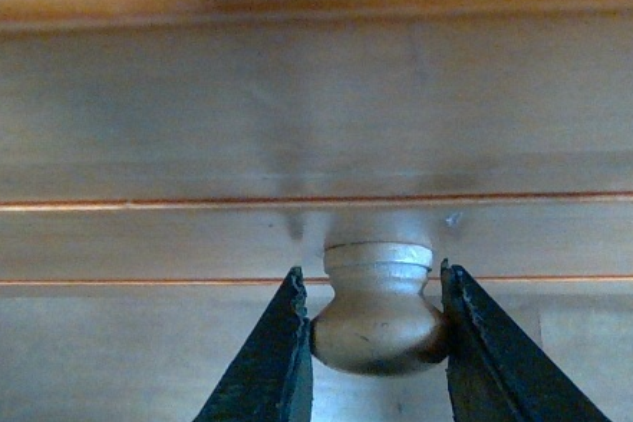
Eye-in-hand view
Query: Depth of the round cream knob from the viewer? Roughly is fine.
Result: roughly 9 centimeters
